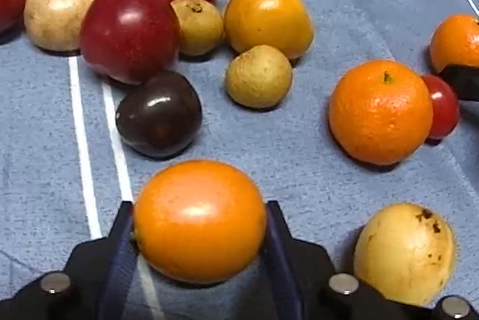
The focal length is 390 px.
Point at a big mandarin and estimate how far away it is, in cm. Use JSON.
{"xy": [379, 112], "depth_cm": 13.1}
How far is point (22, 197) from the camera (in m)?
0.123
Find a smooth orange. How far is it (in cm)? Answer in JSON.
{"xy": [199, 221], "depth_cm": 9.7}
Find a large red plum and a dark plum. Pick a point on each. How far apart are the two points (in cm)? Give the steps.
Large red plum: pixel (129, 31), depth ≈ 13.6 cm
Dark plum: pixel (158, 113), depth ≈ 13.0 cm
Difference across the image ≈ 3.2 cm
Depth difference = 13.6 − 13.0 = 0.6 cm
Straight-line distance = √(difference across the image² + depth difference²) = √(3.2² + 0.6²) = 3.3 cm
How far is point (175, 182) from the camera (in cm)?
10.4
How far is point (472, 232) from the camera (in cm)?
13.1
